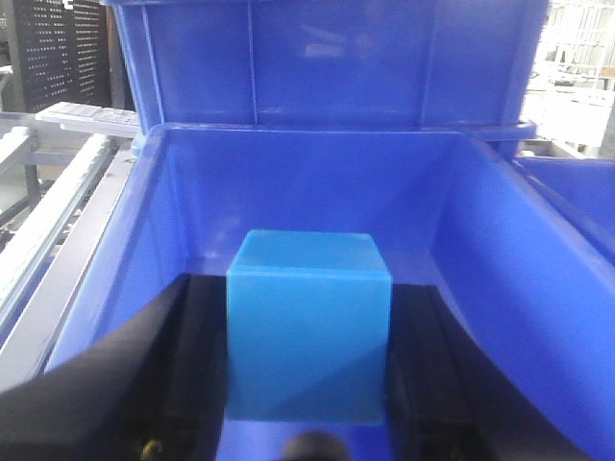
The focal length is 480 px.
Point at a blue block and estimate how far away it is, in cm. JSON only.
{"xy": [307, 317], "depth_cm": 10.3}
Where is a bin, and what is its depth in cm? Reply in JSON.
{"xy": [500, 249], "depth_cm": 43.8}
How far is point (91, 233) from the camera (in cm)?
61.0
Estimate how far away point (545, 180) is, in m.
0.597
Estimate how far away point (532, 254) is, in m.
0.388
